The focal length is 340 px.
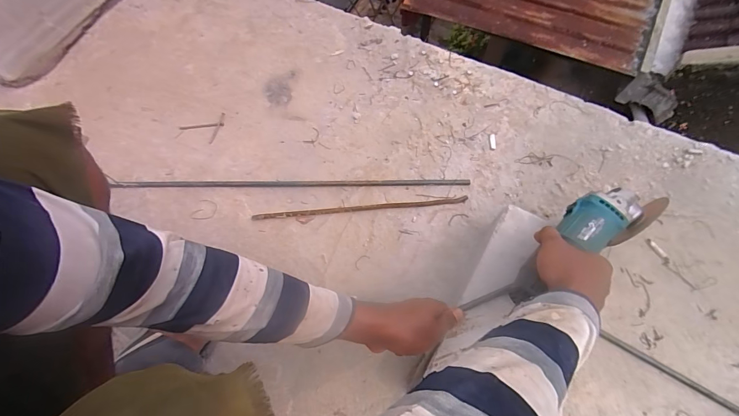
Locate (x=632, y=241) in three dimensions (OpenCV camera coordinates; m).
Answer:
(0.485, 0.062, 0.630)

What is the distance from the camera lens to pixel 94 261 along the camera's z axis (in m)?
0.261

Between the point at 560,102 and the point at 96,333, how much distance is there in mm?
887

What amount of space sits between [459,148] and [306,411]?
568 mm

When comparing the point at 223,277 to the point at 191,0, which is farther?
the point at 191,0

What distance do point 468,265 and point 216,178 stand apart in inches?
21.09

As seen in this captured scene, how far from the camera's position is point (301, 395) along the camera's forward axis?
1.845ft

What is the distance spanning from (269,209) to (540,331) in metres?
0.532

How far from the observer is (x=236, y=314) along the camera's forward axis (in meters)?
0.339

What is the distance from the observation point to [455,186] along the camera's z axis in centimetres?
69.0

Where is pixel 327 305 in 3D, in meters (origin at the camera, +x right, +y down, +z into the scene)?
(-0.048, 0.111, 0.391)

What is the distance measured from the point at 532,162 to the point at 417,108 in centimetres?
27.1

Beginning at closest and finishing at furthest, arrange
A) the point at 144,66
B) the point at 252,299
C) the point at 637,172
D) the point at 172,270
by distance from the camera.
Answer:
1. the point at 172,270
2. the point at 252,299
3. the point at 637,172
4. the point at 144,66

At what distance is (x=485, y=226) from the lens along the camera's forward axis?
0.657 m

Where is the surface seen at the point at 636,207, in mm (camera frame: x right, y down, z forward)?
(386, 0, 494)

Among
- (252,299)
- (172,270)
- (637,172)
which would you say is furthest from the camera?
(637,172)

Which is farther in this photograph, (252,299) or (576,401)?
(576,401)

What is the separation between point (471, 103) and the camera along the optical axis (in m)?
0.774

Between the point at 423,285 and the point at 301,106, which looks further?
the point at 301,106

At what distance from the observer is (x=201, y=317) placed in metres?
0.327

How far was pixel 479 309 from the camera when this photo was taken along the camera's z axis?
1.636ft

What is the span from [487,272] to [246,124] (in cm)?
59.5

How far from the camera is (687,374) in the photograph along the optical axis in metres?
0.547
